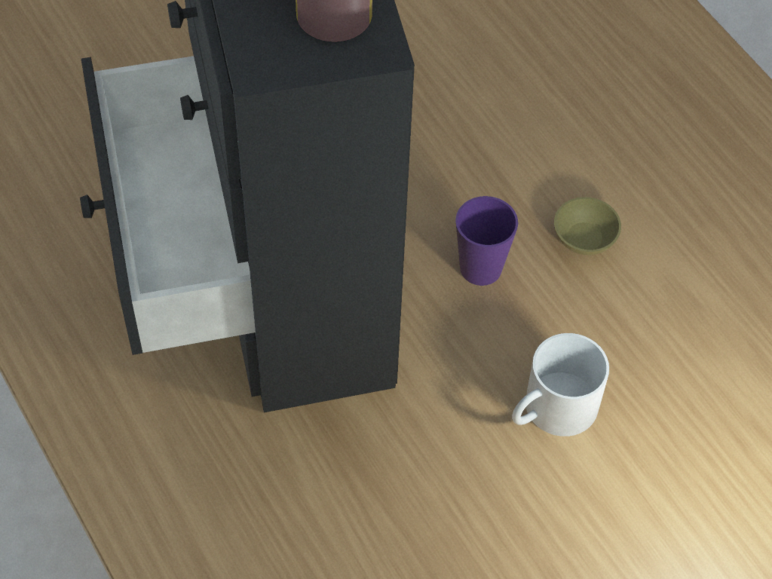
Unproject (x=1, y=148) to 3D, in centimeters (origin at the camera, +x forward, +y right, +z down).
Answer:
(213.0, -52.3, -19.1)

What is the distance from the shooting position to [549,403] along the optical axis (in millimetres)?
1853

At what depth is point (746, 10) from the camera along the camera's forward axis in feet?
10.996

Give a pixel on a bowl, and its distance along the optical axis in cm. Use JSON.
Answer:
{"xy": [587, 225], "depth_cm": 207.5}

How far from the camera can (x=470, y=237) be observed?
79.64 inches

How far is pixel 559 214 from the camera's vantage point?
6.739 ft

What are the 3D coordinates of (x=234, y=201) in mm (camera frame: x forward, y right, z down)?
(1577, -152, -88)

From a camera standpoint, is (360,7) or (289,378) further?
(289,378)

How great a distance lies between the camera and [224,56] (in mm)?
1465

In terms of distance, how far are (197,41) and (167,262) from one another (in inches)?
11.28

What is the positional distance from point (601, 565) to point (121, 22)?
1045 millimetres

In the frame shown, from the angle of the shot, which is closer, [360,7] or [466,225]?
[360,7]

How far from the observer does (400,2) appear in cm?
229.2

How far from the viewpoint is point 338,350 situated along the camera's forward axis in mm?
1833

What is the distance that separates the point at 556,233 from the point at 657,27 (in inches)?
16.82

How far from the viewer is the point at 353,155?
1530 millimetres

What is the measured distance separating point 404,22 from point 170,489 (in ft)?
2.627

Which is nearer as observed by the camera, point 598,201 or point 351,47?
point 351,47
